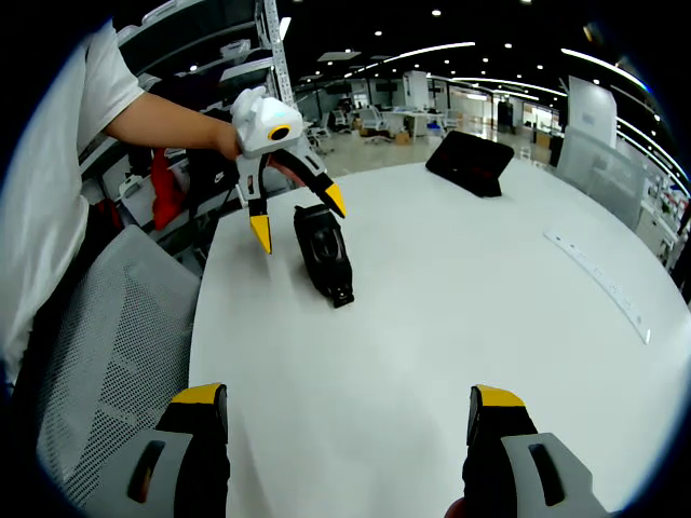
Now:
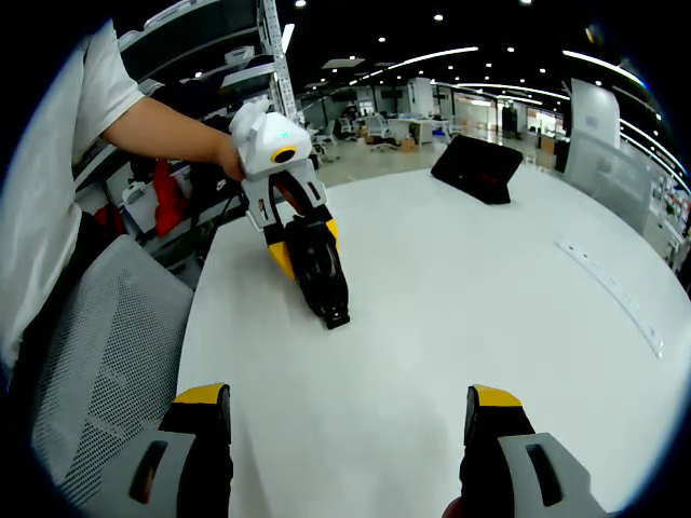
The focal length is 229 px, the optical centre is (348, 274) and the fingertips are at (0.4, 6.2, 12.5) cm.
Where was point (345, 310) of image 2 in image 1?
[350, 290]
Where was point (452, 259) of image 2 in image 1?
[447, 247]
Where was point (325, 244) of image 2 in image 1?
[332, 230]
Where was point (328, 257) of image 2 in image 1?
[335, 242]
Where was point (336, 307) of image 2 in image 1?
[341, 288]
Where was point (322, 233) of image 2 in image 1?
[329, 222]
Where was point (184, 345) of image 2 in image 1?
[194, 332]
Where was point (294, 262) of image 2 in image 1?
[301, 246]
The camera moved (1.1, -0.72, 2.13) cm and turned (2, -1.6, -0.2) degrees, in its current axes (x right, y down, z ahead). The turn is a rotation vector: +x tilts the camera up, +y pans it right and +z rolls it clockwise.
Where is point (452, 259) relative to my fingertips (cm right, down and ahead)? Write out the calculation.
Match in image 1: (447, 247)
Lens distortion: small
With the camera's turn undone = (447, 247) rotated by (-2, 1.6, 0.2) degrees = (454, 255)
Shift in y = 255 - 259 = -4 px, too small to triangulate
Depth by eye ≈ 27.7 cm
Right of the camera ≈ 13.7 cm
Down from the camera ≈ -1.9 cm
From the fingertips = (right, down, depth) - fingertips = (13.7, -1.9, 27.7) - (0.4, 6.2, 12.5) = (13.3, -8.1, 15.2) cm
Between the fingers? no
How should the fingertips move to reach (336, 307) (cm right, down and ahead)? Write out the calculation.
Match in image 1: (341, 288)
Lens distortion: small
With the camera's turn undone = (341, 288) rotated by (-2, 1.6, 0.2) degrees = (347, 296)
Shift in x = 347 - 336 = 11 px
Pixels from centre = 347 - 348 = -1 px
Depth = (focal length * move right - pixels from centre * move ahead) / shift = (229 * 1.1 - (-1) * 2.13) / 11 = (251.9 - (-2.13)) / 11 = 254.03 / 11 = 23.1 cm
Right of the camera = (x - centre x) * depth / focal length = (336 - 348) * 23.1 / 229 = -1.2 cm
Down from the camera = (y - centre y) * depth / focal length = (307 - 274) * 23.1 / 229 = 3.3 cm
From the fingertips = (right, down, depth) - fingertips = (-1.2, 3.3, 23.1) - (0.4, 6.2, 12.5) = (-1.6, -2.9, 10.6) cm
Between the fingers? no
